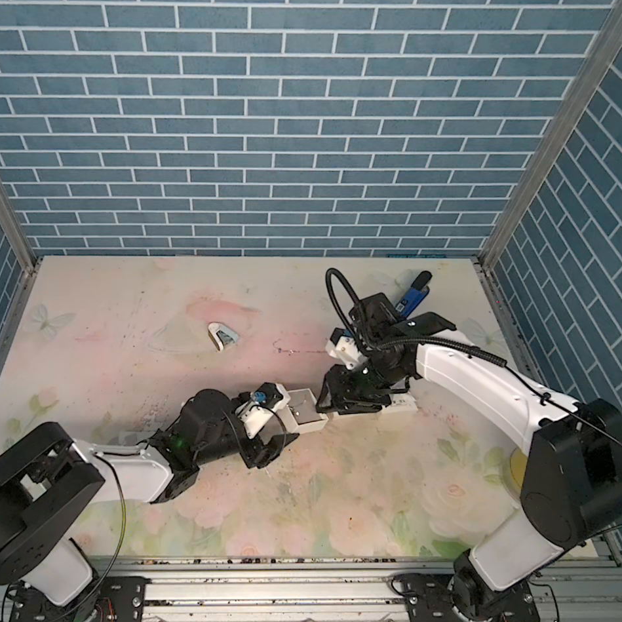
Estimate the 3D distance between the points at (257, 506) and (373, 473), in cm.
22.2
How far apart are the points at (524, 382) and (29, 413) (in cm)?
86.5
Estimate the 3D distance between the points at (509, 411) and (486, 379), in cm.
4.4
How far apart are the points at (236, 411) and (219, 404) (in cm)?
10.7
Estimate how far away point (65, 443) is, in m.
0.504
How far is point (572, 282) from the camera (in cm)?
97.3
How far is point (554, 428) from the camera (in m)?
0.468
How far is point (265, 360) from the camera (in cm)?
107.2
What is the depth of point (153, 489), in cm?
63.0
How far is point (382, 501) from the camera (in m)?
0.861
